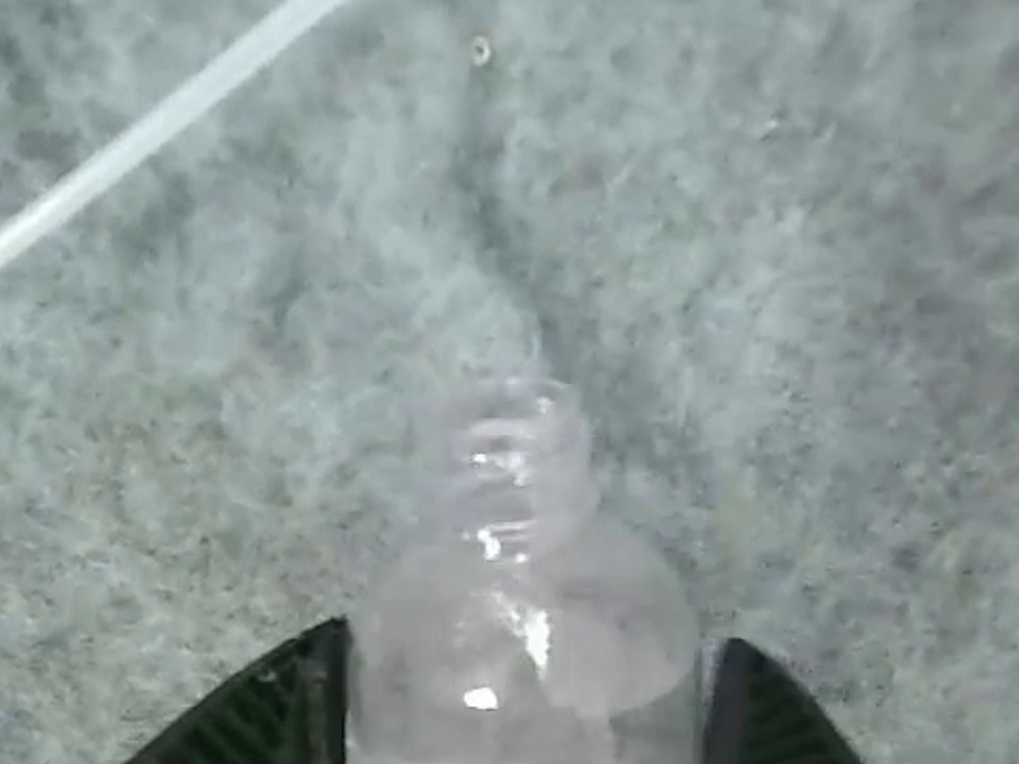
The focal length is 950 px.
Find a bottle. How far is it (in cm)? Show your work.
Pixel: (527, 671)
Edge pixels: (353, 696), (699, 696)
Apparent span = 699 - 353 = 346 px
True span ~ 4.5 cm
Distance = focal length * true span / apparent span = 950 * 4.5 / 346 = 12.4 cm
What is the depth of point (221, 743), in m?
0.109
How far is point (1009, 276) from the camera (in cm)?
11.7
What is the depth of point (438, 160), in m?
0.111
